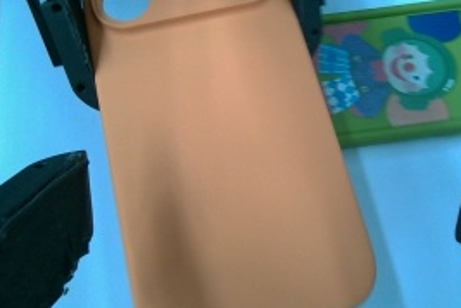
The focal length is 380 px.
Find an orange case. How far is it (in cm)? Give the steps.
Location: (251, 256)
Opposite edges: (108, 148), (326, 108)
Apparent span = sqrt((326 - 108)^2 + (148 - 108)^2) = 222 px
Actual span ≈ 7.3 cm
Distance from the camera = focal length * actual span / apparent span = 380 * 7.3 / 222 = 12.5 cm
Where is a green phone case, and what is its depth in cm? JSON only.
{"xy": [439, 68], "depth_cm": 19.3}
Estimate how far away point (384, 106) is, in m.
0.19
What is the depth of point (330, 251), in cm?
11.6
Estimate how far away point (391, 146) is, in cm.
19.2
